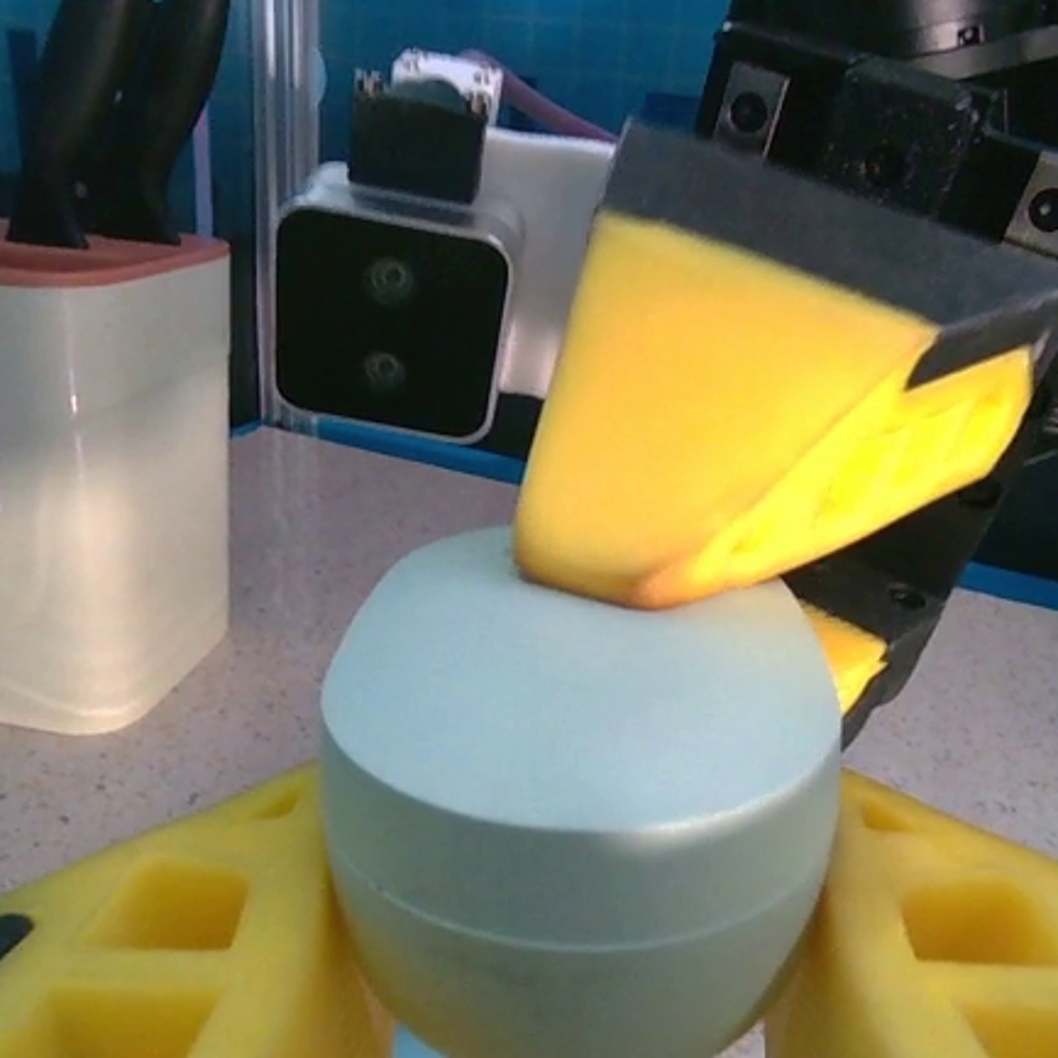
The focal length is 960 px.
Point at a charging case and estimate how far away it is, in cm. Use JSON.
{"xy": [580, 792], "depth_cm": 5.8}
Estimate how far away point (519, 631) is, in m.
0.075
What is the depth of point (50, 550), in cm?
37.9
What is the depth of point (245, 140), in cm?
77.9
